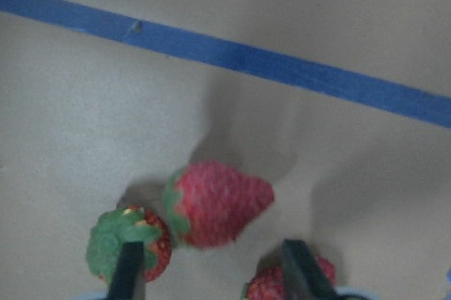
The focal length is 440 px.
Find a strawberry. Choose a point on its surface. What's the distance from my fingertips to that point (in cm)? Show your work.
Where the fingertips would meet: at (212, 266), depth ≈ 16.0 cm
Strawberry: at (210, 201), depth ≈ 15.6 cm
Forward = object depth − fingertip depth = 15.6 − 16.0 = -0.4 cm
Right of the fingertips ≈ -0.1 cm
Down from the fingertips ≈ -2.5 cm
Total distance = √(forward² + right² + down²) = √((-0.4)² + (-0.1)² + (-2.5)²) = 2.5 cm
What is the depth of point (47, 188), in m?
0.186
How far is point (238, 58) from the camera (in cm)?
15.2
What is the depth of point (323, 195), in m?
0.162
